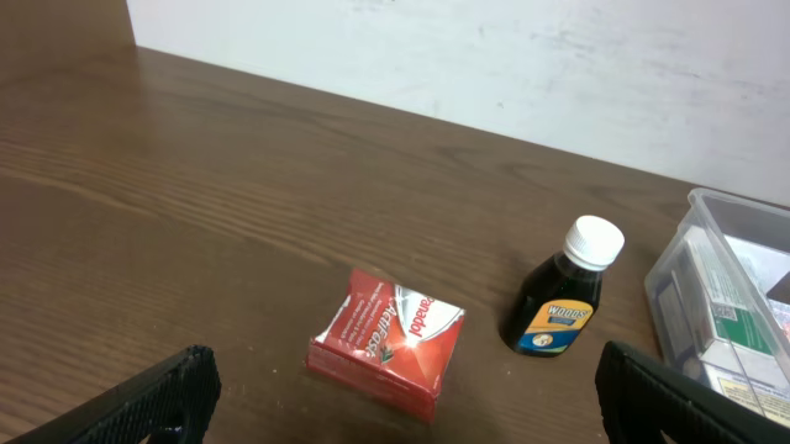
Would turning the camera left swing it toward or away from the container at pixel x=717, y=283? away from
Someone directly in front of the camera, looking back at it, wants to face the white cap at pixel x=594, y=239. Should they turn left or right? left
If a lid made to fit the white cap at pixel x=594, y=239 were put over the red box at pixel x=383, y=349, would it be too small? yes
